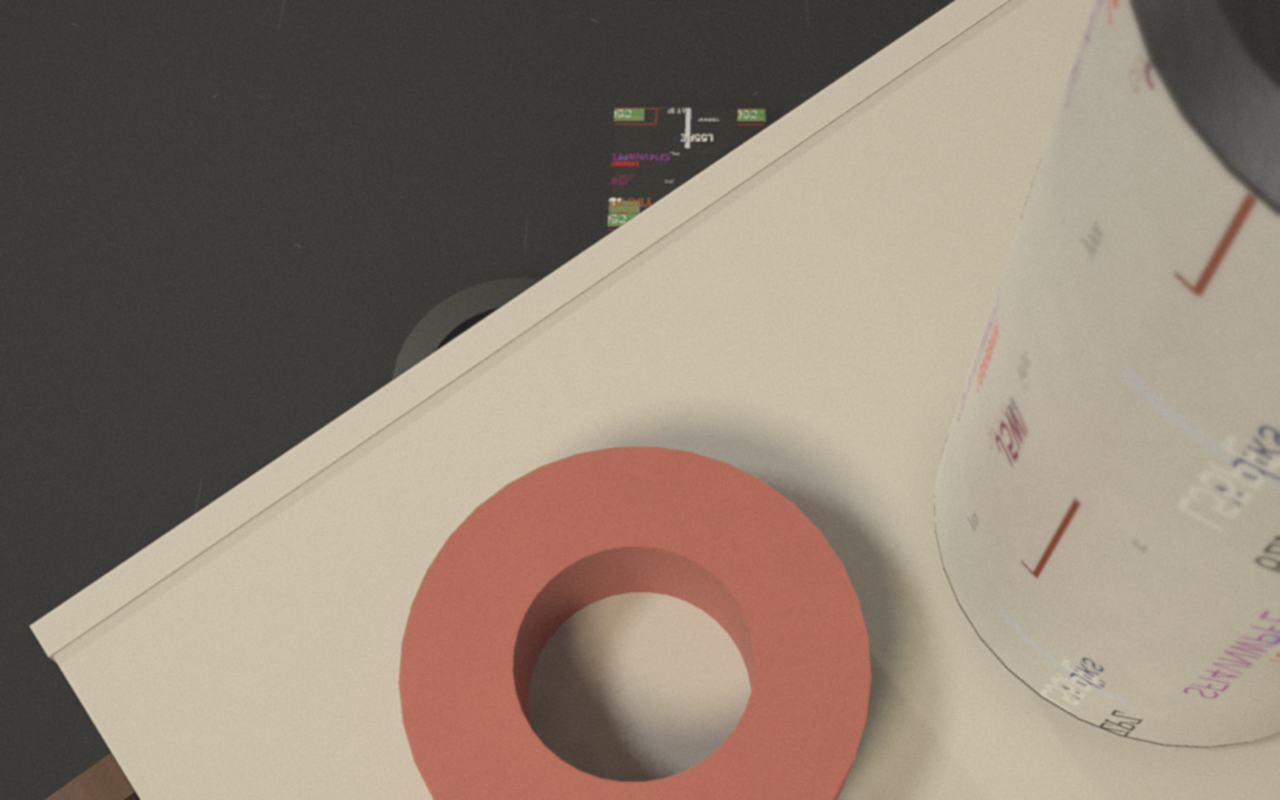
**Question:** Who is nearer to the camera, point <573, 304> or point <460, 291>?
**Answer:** Point <573, 304>.

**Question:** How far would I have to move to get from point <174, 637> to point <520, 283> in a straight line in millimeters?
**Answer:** Roughly 457mm.

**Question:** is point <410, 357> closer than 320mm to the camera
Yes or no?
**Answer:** No.

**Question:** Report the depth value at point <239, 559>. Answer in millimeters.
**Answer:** Roughly 225mm.

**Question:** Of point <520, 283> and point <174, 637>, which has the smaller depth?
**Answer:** Point <174, 637>.

